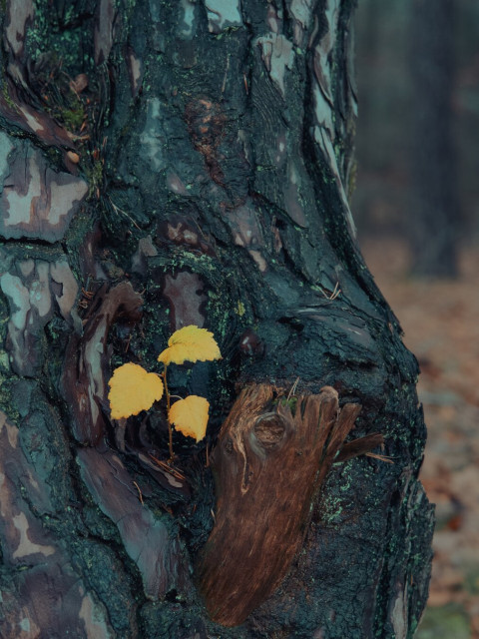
Query: If I'm looking through this camera, how far away is the yellow leaf located at [190, 346]? Answer in cm. Roughly is fine.
Result: 50cm
Query: If I'm looking through this camera, how far away is the thin stem? Answer in cm. Roughly is fine.
Result: 52cm
Query: If I'm looking through this camera, how far away is the dried bark fragment located at [265, 494]? Answer in cm. Roughly is fine.
Result: 49cm
Query: If I'm looking through this camera, how far away is the surface at [191, 59]? Answer in cm. Roughly is fine.
Result: 54cm
Query: If I'm looking through this camera, how far away is the surface at [287, 375]? Answer in cm. Roughly is fine.
Result: 51cm
